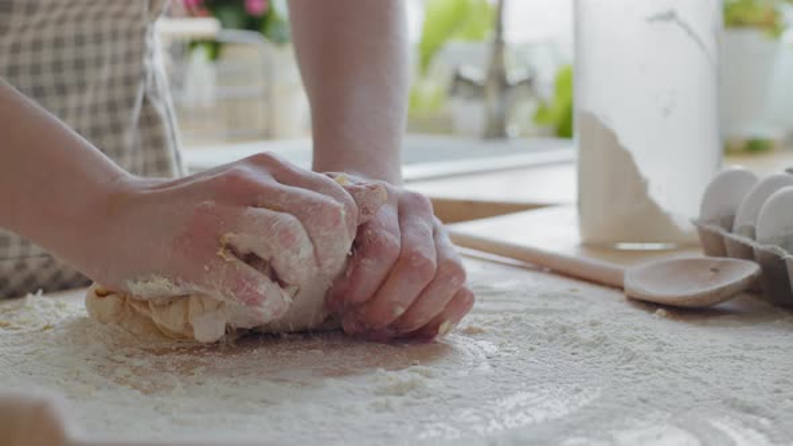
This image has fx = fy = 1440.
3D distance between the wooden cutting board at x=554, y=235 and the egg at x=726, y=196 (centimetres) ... 21.6
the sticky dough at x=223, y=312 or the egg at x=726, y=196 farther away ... egg
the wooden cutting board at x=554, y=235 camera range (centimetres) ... 125.5
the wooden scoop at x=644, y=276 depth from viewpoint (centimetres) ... 104.7
